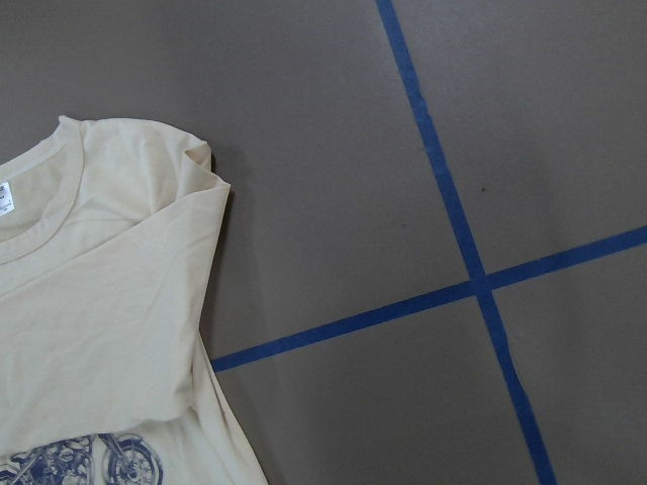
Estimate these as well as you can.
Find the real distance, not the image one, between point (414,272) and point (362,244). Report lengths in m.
I get 0.040 m.

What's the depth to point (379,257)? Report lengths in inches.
Somewhere near 12.4 in.

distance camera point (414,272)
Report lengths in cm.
About 30.8 cm.

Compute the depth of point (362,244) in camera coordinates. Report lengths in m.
Its depth is about 0.317 m.

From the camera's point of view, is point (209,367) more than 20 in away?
no

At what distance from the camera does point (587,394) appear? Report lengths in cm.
Roughly 28.0 cm from the viewpoint.

